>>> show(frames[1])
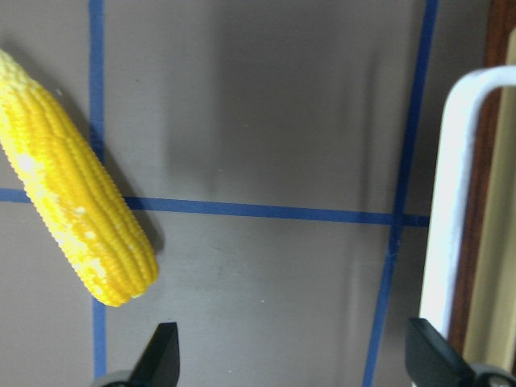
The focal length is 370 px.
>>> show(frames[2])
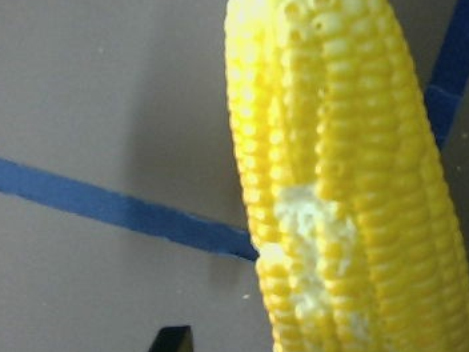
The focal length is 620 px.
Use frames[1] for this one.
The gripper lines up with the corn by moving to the left.
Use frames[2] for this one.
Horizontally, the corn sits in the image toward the right.
